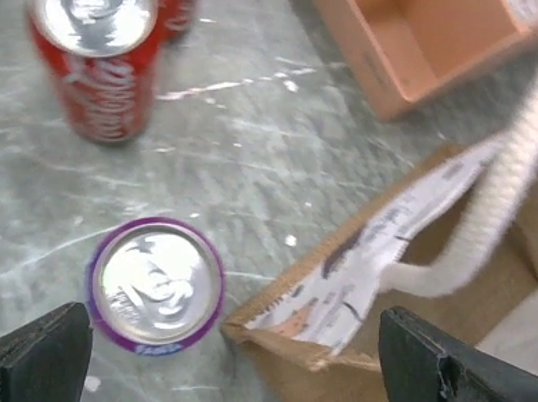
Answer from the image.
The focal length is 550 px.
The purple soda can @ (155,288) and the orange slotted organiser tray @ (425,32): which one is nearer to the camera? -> the purple soda can
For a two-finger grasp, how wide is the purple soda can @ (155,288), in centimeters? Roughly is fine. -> 6cm
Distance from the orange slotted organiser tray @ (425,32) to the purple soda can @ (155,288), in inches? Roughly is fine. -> 11in
